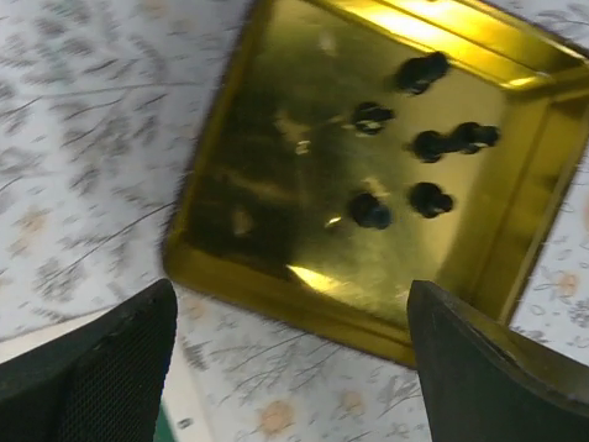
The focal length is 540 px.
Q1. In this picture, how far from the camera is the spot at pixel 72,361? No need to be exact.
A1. 88 mm

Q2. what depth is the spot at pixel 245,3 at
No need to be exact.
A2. 282 mm

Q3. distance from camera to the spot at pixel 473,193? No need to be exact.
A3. 300 mm

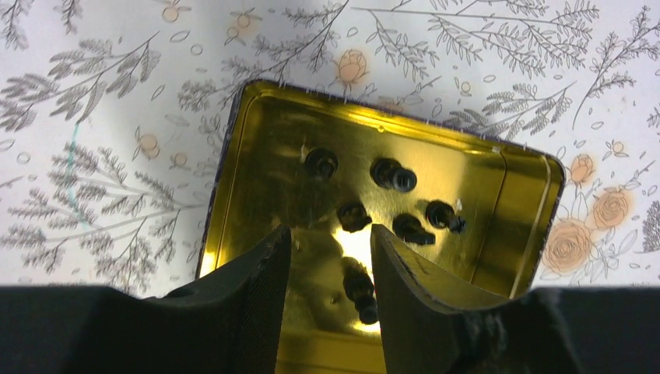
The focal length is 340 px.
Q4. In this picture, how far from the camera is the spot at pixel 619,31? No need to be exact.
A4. 217 mm

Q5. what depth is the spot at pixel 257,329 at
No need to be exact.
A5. 82 mm

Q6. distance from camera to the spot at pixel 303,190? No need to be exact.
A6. 207 mm

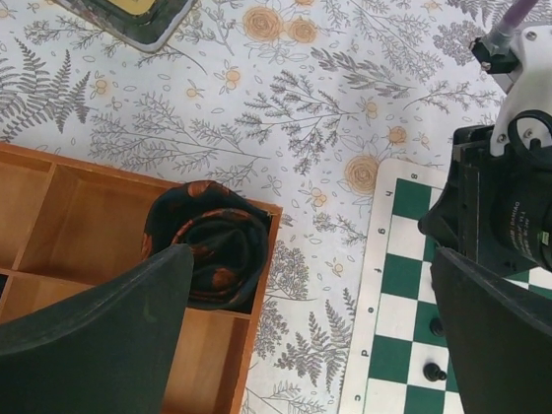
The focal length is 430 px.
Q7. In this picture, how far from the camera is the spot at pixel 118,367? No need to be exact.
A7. 98 mm

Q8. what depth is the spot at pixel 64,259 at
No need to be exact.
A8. 358 mm

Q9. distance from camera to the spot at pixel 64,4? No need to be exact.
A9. 399 mm

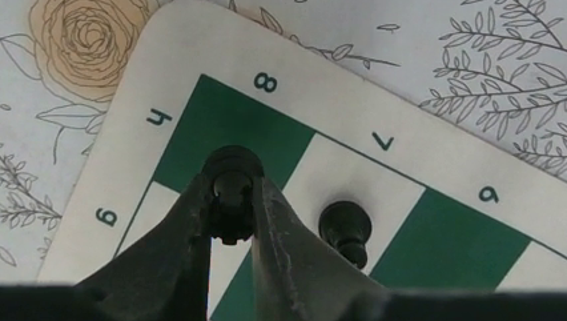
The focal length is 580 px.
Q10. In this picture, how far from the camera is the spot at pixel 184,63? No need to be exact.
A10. 160 mm

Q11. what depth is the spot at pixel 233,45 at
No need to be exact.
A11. 159 mm

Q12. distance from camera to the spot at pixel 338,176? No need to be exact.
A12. 174 mm

